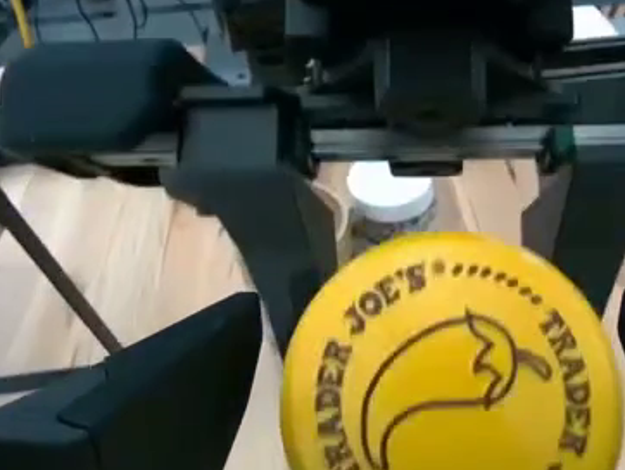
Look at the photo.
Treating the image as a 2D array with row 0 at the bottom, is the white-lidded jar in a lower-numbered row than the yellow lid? No.
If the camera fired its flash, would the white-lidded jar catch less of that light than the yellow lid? Yes.
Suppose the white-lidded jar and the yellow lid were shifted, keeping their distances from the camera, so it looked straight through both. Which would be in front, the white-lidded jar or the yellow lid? The yellow lid.
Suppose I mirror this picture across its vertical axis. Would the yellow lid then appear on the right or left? Left.
